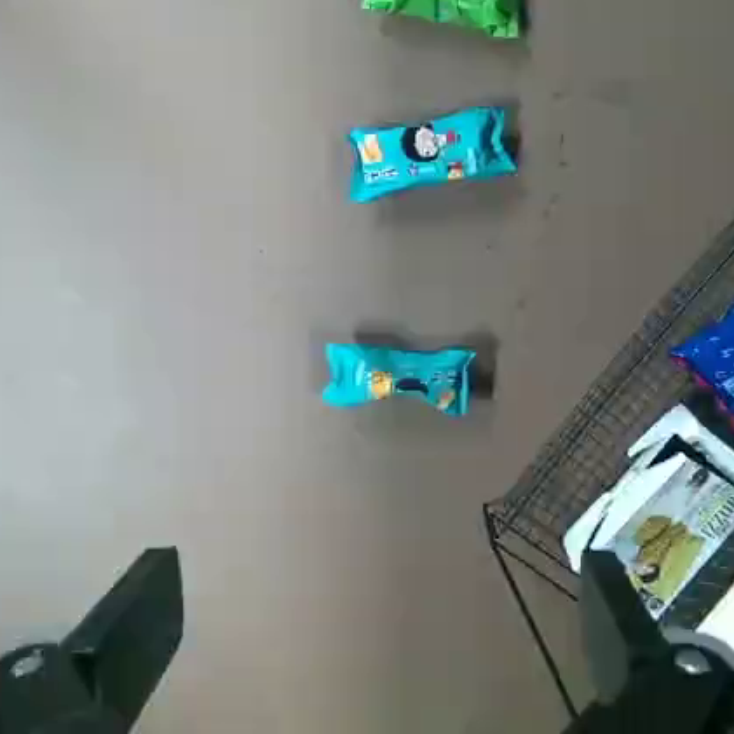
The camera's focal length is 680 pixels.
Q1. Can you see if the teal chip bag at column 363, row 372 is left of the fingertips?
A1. Yes.

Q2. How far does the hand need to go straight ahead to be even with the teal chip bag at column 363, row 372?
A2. That'd be 37.9 cm.

